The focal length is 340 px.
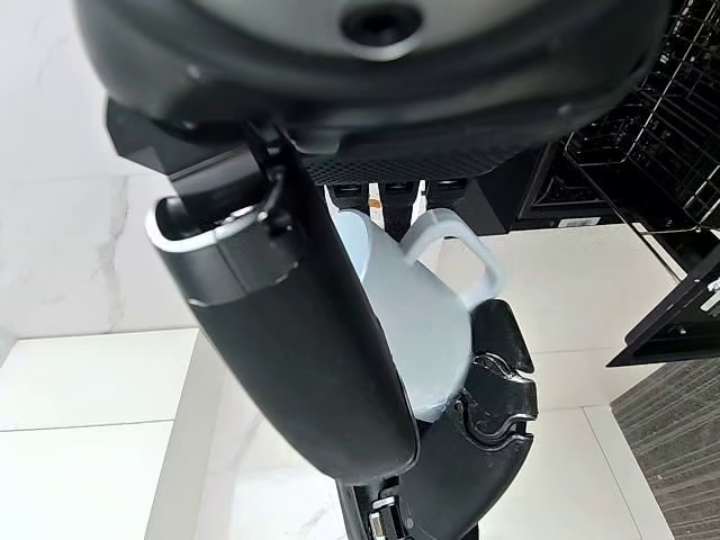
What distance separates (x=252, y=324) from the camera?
0.06m

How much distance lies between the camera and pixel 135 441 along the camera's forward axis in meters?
1.05

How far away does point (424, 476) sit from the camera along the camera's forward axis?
15.6 centimetres

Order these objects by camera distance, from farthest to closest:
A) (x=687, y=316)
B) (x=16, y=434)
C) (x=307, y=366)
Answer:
(x=16, y=434), (x=687, y=316), (x=307, y=366)

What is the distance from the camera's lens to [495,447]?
14.5 cm

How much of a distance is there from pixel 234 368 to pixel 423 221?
0.322 feet

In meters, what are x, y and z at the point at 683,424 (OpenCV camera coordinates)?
(0.937, 0.415, 0.968)

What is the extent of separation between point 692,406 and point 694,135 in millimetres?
921

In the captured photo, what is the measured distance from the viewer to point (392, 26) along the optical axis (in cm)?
4.1

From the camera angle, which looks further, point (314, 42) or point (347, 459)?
point (347, 459)

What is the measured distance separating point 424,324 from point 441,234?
0.04 meters

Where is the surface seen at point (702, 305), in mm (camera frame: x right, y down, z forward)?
(283, 20, 277)

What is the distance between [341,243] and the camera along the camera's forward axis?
71mm

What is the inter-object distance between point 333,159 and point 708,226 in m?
0.57

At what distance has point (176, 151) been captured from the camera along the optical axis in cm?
5.4

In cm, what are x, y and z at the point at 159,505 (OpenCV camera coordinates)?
(-58.3, 65.7, 99.0)

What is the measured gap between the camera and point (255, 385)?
69 millimetres

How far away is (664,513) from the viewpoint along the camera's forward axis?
3.064 ft

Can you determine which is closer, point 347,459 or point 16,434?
point 347,459

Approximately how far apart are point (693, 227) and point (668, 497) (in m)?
0.98

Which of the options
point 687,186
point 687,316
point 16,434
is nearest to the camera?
point 687,316

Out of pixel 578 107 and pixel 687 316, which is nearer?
pixel 578 107

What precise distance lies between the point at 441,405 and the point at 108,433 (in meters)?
1.30
